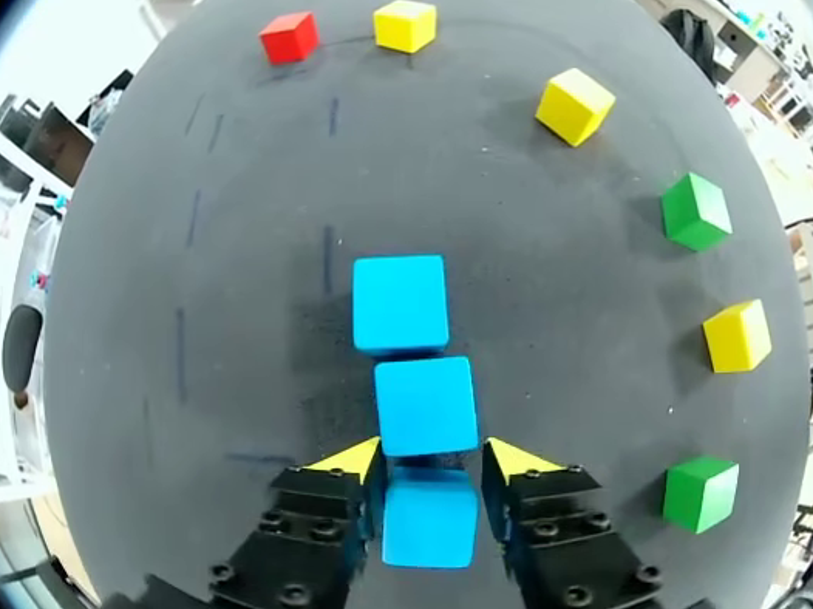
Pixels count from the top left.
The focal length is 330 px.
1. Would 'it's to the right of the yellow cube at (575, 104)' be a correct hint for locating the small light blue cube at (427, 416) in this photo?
no
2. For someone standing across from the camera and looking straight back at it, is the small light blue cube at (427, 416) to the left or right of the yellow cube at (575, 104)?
right
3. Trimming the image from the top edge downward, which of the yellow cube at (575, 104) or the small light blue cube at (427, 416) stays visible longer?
the small light blue cube
